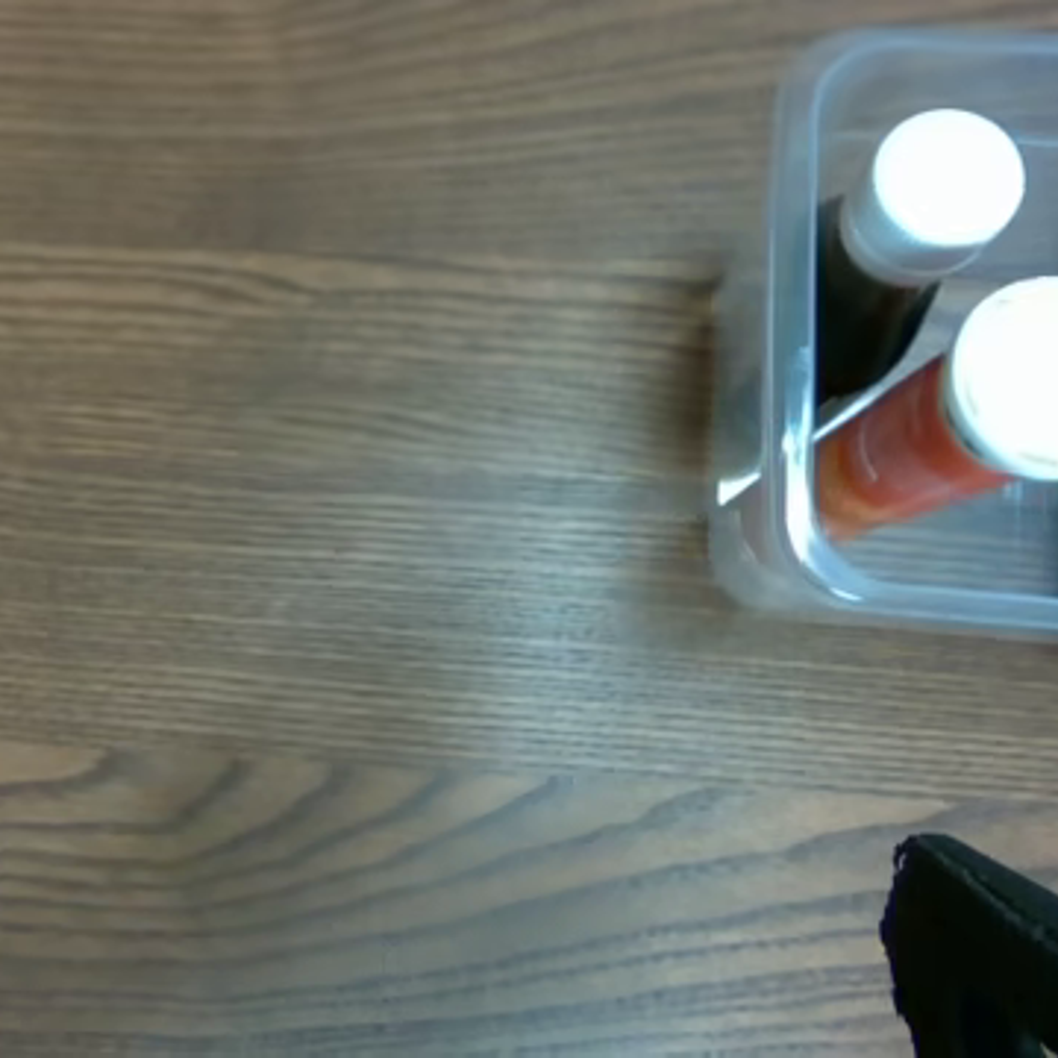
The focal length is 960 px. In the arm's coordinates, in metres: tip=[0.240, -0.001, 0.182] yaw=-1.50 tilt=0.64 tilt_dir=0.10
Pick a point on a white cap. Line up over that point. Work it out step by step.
White cap: pixel (933, 204)
Where the gripper would land: (438, 763)
Gap right in the picture ≈ 0.097 m
Gap up in the picture ≈ 0.114 m
Picture right, in the arm's axes = (cos(yaw), sin(yaw)) = (cos(-1.50), sin(-1.50)) = (0.071, -0.997)
Picture up, in the arm's axes = (-sin(yaw), cos(yaw)) = (0.997, 0.071)
Move = gap right × picture right + gap up × picture up = 0.097 × (0.071, -0.997) + 0.114 × (0.997, 0.071) = (0.121, -0.089) m
New position = tip + move = (0.240, -0.001) + (0.121, -0.089) = (0.361, -0.090) m
Distance to move = √(0.121² + (-0.089)²) = 0.150 m
Already lined up (within 0.02 m)? 0.150 ≥ 0.02, so no
